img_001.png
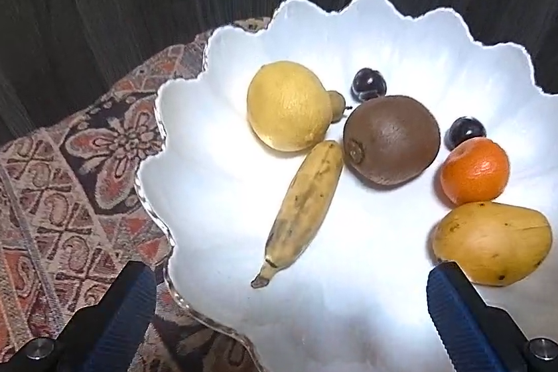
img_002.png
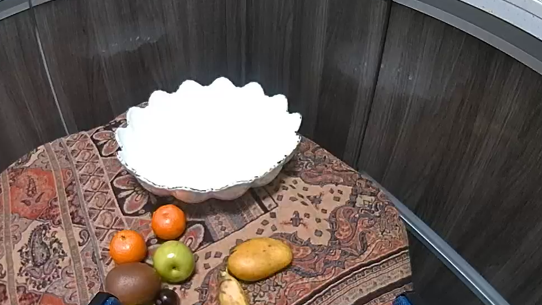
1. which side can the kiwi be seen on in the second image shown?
Left.
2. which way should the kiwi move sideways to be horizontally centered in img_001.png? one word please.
Left.
